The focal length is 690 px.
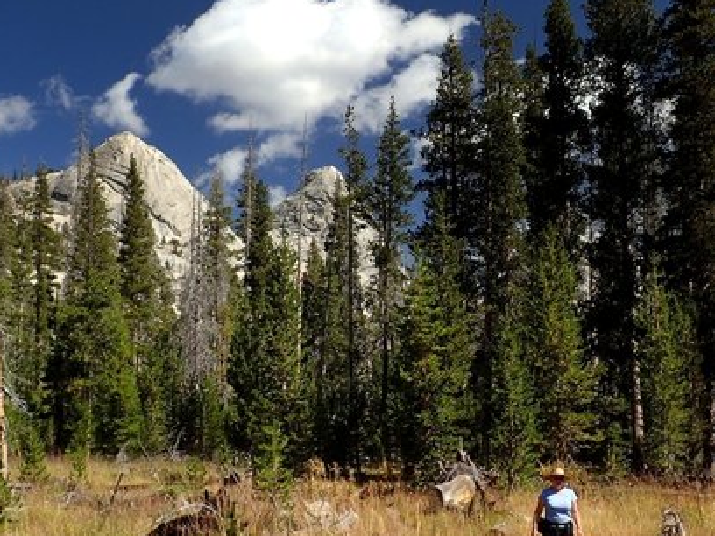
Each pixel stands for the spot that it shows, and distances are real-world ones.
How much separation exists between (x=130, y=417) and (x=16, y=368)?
318 inches

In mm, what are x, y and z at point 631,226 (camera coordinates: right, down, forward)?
(10581, -1535, 26177)

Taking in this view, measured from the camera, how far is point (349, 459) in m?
31.4

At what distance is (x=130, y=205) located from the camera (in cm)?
4993

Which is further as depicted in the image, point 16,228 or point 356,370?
point 16,228

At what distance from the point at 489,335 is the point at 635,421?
21.3 ft

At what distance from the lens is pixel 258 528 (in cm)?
671

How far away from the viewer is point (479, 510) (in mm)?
15810

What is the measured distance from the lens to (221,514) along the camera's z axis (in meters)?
6.80

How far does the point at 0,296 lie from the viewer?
43.7m

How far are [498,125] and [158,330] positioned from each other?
31771mm

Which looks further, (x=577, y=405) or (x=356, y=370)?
(x=356, y=370)

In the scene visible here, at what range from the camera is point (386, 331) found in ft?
109

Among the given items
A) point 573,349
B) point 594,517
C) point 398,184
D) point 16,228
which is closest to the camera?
point 594,517

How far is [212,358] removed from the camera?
52.9 metres

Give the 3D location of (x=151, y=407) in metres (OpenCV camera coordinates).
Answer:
(-11.41, 7.89, 39.00)

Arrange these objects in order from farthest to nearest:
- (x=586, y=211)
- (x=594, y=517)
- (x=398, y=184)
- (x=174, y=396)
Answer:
1. (x=174, y=396)
2. (x=398, y=184)
3. (x=586, y=211)
4. (x=594, y=517)

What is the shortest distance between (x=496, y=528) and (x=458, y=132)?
2277 centimetres

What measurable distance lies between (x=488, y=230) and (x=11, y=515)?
20.0 m

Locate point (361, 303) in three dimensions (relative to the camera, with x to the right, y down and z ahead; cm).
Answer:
(39, 247, 4540)

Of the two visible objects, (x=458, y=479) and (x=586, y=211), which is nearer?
(x=458, y=479)

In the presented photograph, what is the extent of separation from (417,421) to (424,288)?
4497 mm

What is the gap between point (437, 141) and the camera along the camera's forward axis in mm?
32369
